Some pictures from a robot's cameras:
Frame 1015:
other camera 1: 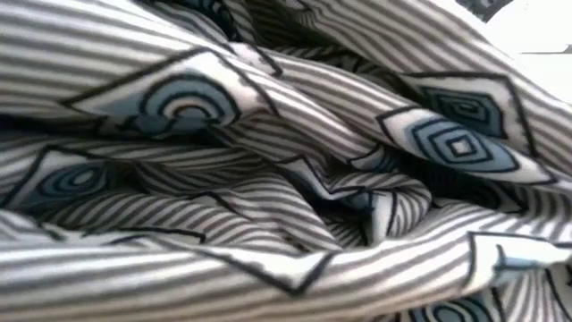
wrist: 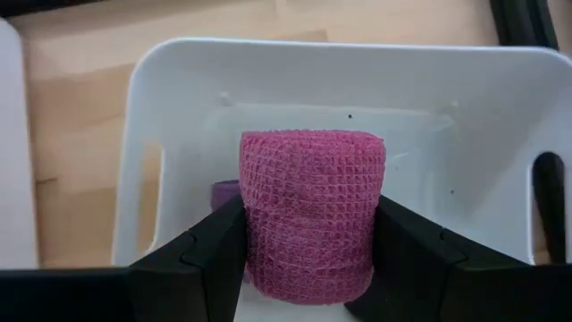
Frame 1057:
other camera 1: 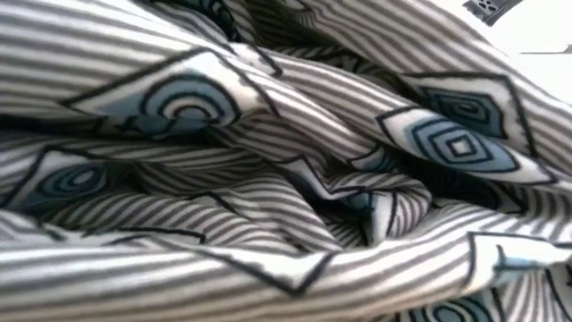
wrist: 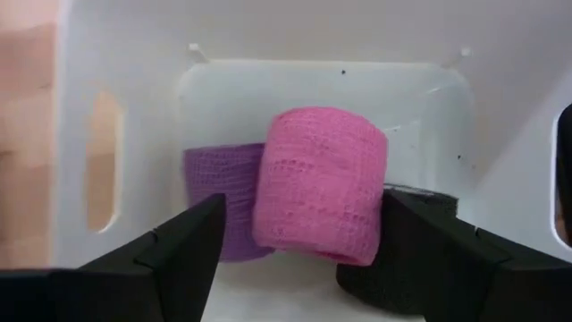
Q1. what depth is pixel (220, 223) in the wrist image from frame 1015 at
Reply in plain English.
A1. The z-distance from the camera to pixel (220, 223) in the wrist image from frame 1015 is 7.9 cm.

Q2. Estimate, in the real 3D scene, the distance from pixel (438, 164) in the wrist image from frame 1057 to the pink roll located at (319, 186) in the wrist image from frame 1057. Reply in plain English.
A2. Measured in 3D, the distance from pixel (438, 164) in the wrist image from frame 1057 to the pink roll located at (319, 186) in the wrist image from frame 1057 is 10.7 cm.

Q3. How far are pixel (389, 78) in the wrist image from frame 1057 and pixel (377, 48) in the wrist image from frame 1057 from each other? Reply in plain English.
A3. As the crow flies, pixel (389, 78) in the wrist image from frame 1057 to pixel (377, 48) in the wrist image from frame 1057 is 1.9 cm.

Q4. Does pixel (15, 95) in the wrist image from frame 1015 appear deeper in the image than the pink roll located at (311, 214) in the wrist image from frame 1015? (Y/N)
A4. Y

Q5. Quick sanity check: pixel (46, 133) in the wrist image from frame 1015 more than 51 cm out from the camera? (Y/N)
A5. N

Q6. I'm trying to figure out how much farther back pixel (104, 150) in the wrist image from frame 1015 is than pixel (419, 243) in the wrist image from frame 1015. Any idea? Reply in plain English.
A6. Depth-wise, pixel (104, 150) in the wrist image from frame 1015 exceeds pixel (419, 243) in the wrist image from frame 1015 by 14.2 cm.

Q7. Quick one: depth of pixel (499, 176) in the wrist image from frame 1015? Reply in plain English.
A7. Pixel (499, 176) in the wrist image from frame 1015 appears at a camera distance of 18.3 cm.

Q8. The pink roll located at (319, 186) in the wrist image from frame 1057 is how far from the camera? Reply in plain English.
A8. The depth at the pink roll located at (319, 186) in the wrist image from frame 1057 is 10.1 cm.

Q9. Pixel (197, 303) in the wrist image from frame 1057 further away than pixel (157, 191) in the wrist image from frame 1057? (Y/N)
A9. N

